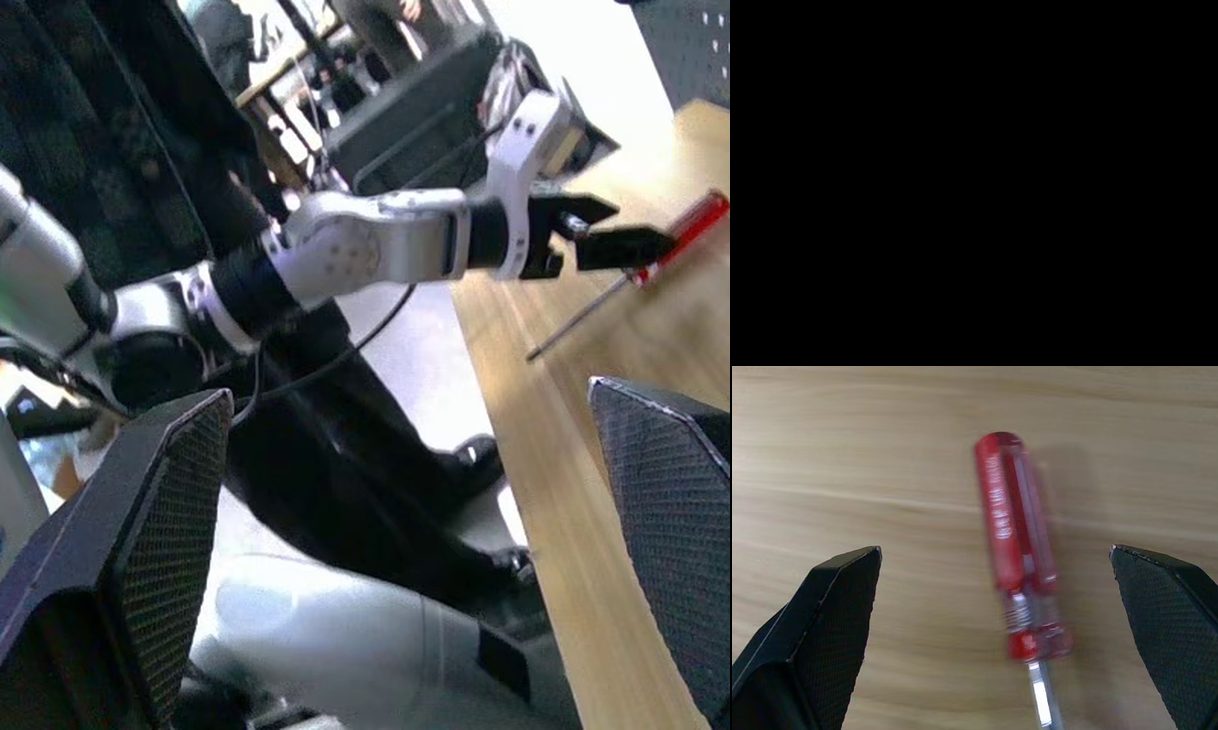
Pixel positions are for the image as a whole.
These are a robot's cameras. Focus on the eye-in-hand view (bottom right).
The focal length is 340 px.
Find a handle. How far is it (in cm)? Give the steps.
Position in the image: (1012, 543)
Edge pixels: (997, 432), (1043, 659)
Span in the image = √((1043 - 997)² + (659 - 432)²) = 232 px
Actual span ≈ 9.5 cm
Depth = focal length × actual span / span in the image = 340 × 9.5 / 232 = 13.9 cm
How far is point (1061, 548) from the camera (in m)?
0.137
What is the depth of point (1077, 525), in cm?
14.1
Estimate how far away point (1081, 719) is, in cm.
11.2
